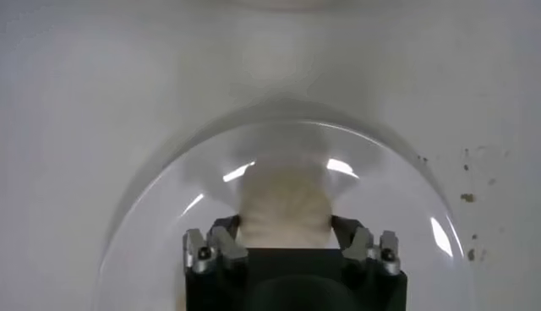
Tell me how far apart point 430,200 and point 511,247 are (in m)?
0.120

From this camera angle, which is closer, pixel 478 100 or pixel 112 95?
pixel 112 95

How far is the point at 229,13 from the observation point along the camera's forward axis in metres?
0.255

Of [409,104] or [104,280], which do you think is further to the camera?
[409,104]

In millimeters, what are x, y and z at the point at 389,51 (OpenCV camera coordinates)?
(113, -105, 272)

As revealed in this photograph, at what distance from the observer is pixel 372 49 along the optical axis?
0.270 meters

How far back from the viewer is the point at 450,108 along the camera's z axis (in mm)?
277

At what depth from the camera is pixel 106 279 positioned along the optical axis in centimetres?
21.7

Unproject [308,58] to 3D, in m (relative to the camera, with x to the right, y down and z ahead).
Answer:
(0.033, -0.094, 0.262)

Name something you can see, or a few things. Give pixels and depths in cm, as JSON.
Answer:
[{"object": "plate", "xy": [385, 203], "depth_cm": 25.0}]

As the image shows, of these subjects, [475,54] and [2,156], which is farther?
[475,54]

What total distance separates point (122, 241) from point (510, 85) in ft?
1.290

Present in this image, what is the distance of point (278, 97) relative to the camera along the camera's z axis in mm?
257

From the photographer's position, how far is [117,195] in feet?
0.779

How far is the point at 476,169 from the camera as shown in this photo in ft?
0.908

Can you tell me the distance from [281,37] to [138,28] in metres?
0.127

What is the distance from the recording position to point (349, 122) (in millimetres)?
263

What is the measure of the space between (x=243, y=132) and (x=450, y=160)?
0.205 metres
